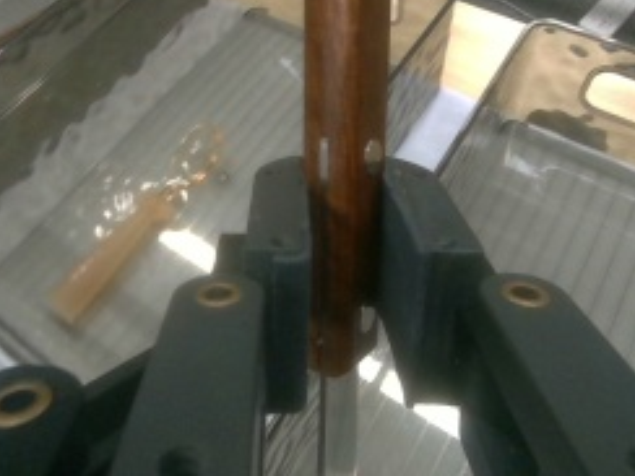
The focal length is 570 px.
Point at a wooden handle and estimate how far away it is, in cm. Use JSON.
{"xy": [89, 279], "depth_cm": 29.0}
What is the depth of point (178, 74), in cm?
37.2
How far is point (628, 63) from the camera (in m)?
0.26
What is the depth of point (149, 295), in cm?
29.2
